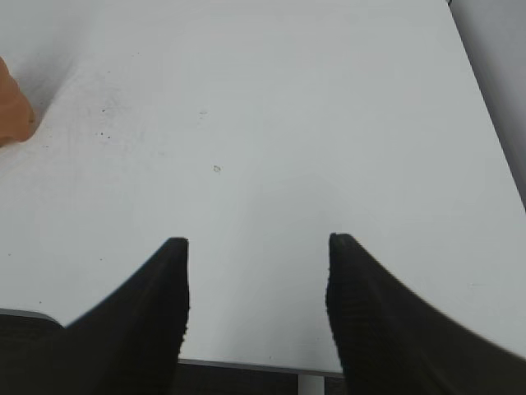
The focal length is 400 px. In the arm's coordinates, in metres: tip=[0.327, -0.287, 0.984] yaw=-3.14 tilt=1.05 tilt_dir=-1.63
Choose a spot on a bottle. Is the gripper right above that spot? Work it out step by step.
Bottle: pixel (12, 107)
Going straight down, the gripper lands at: (228, 391)
Offset right in the image ~ -0.223 m
Offset up in the image ~ 0.251 m
Image right, in the arm's axes = (cos(yaw), sin(yaw)) = (cos(-3.14), sin(-3.14)) = (-1.000, -0.002)
Image up, in the arm's axes = (-sin(yaw), cos(yaw)) = (0.002, -1.000)
Move = offset right * image right + offset up * image up = -0.223 * (-1.000, -0.002) + 0.251 * (0.002, -1.000) = (0.224, -0.251) m
Goal = tip + move = (0.327, -0.287) + (0.224, -0.251) = (0.551, -0.538) m
Length of the move = sqrt(0.224**2 + (-0.251)**2) = 0.336 m
Lined up (within 0.02 m)? 0.336 >= 0.02, so no
